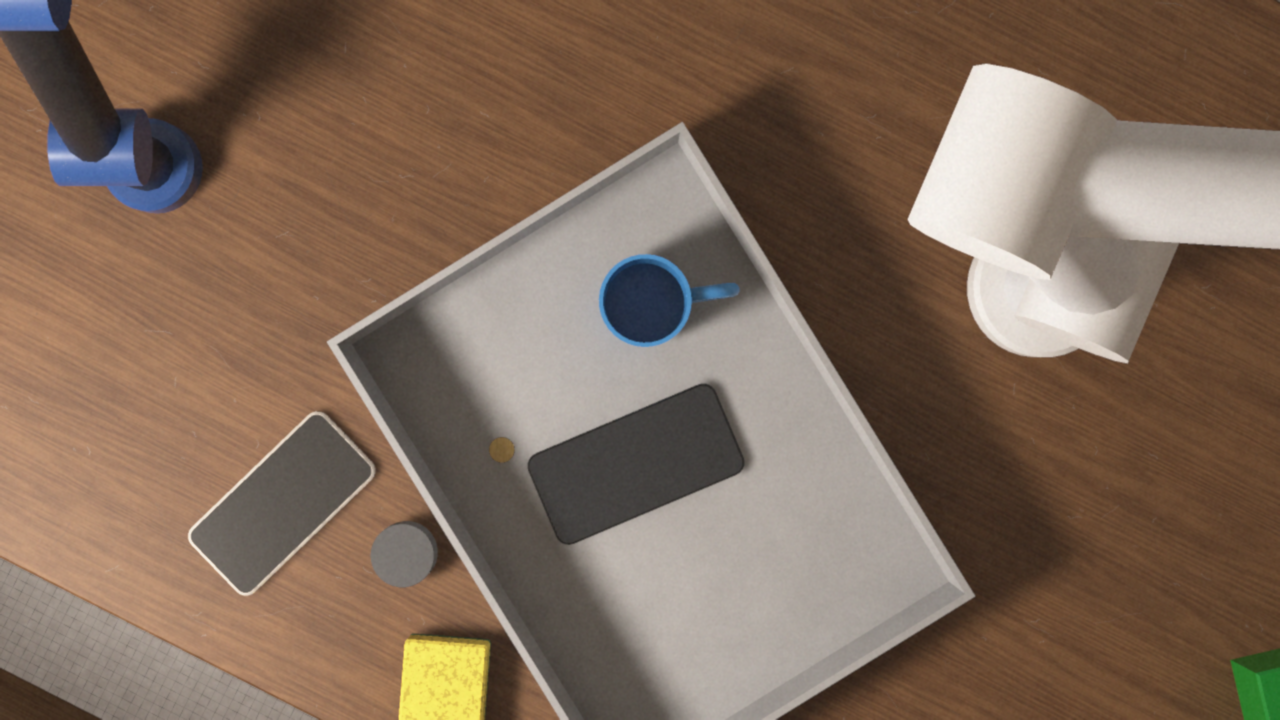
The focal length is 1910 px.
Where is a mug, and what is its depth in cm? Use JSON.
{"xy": [651, 299], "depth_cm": 143.5}
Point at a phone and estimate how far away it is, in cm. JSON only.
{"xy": [281, 503], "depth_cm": 143.5}
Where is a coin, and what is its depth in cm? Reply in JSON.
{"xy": [501, 449], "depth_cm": 143.8}
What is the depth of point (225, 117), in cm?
144.1
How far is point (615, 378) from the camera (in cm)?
143.9
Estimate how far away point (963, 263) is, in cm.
144.2
